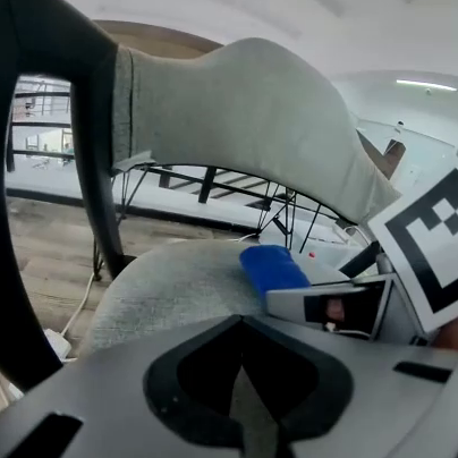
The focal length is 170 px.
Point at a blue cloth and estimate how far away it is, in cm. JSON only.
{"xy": [270, 265], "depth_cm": 18.2}
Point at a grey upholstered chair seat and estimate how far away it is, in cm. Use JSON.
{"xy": [179, 283], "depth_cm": 16.6}
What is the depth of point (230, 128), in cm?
25.0
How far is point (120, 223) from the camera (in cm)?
82.2
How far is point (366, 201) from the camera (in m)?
0.30
